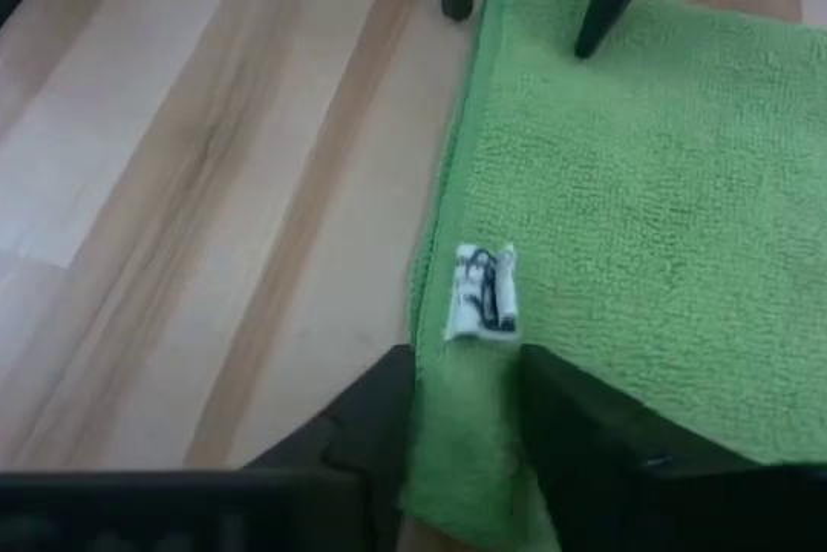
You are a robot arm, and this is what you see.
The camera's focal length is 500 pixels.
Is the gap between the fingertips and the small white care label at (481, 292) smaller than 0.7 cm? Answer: No.
